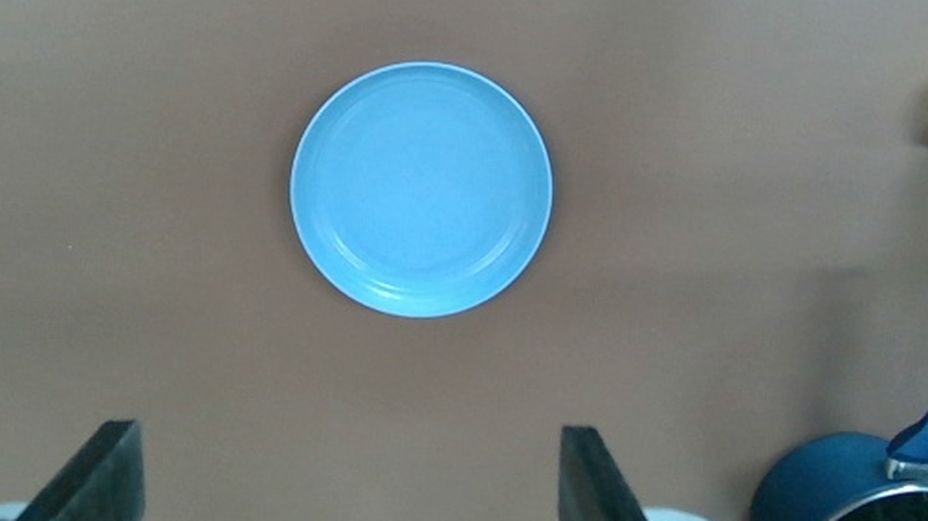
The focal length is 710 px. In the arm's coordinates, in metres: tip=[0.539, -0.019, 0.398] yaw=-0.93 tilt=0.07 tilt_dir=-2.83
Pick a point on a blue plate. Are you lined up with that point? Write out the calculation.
Blue plate: at (422, 164)
Where the gripper would land: (397, 168)
Offset right in the picture ~ 0.020 m
Offset up in the picture ~ 0.003 m
Picture right, in the arm's axes = (cos(yaw), sin(yaw)) = (cos(-0.93), sin(-0.93)) = (0.598, -0.802)
Picture up, in the arm's axes = (-sin(yaw), cos(yaw)) = (0.802, 0.598)
Move = offset right * picture right + offset up * picture up = 0.020 * (0.598, -0.802) + 0.003 * (0.802, 0.598) = (0.014, -0.014) m
Target = tip + move = (0.539, -0.019) + (0.014, -0.014) = (0.553, -0.033) m
Distance to move = sqrt(0.014**2 + (-0.014)**2) = 0.01980 m
Lined up (within 0.02 m)? 0.01980 < 0.02, so yes
